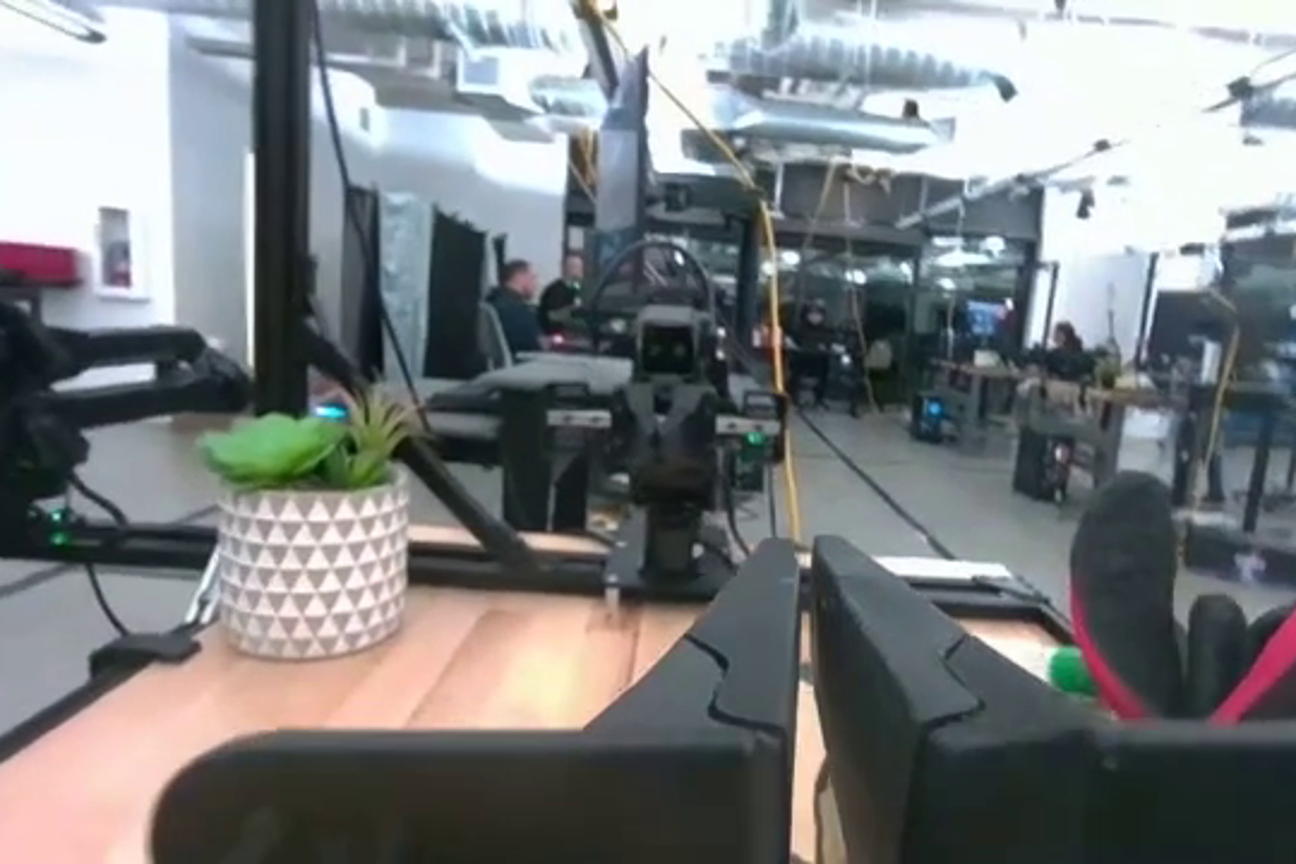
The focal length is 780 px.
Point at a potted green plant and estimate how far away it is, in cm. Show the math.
Position in the image: (318, 495)
Endpoints: (304, 418), (330, 657)
Span in pixels = √((330 − 304)² + (657 − 418)²) = 240 px
Real span ≈ 17.8 cm
Distance from the camera = focal length × real span ÷ span in pixels = 780 × 17.8 ÷ 240 = 57.9 cm
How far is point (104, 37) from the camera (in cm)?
464.7
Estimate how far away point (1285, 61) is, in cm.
416.1
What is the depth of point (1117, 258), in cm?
554.7
